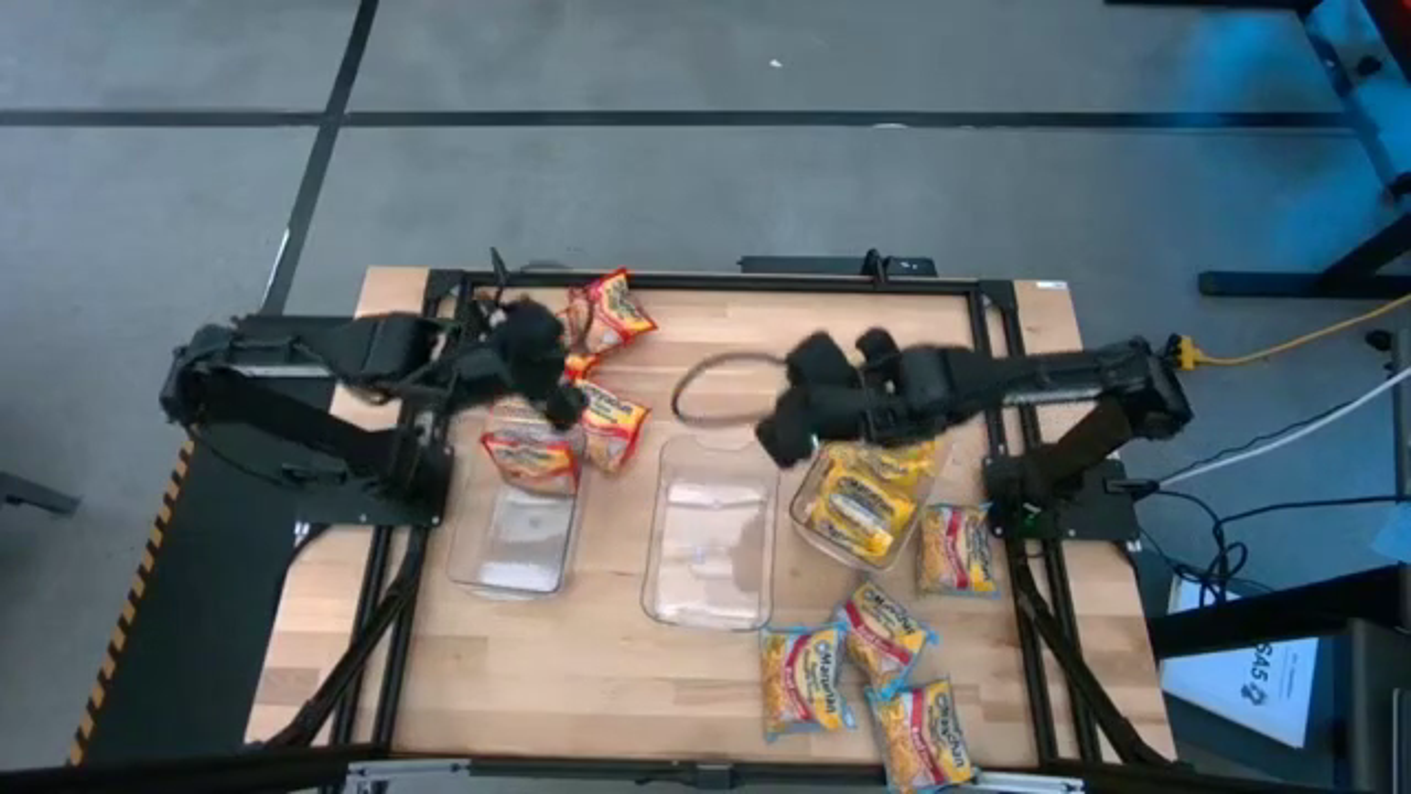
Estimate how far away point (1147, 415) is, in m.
0.647
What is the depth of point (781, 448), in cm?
74.8
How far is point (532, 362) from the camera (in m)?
0.654
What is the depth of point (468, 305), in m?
0.778
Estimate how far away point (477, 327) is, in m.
0.779
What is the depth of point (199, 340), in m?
0.649
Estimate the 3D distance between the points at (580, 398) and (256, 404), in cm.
35.1
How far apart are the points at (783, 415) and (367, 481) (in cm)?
57.6
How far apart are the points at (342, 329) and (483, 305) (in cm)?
16.4
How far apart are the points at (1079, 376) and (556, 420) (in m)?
0.512
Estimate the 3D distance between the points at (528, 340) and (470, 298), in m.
0.163
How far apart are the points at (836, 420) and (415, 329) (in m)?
0.389
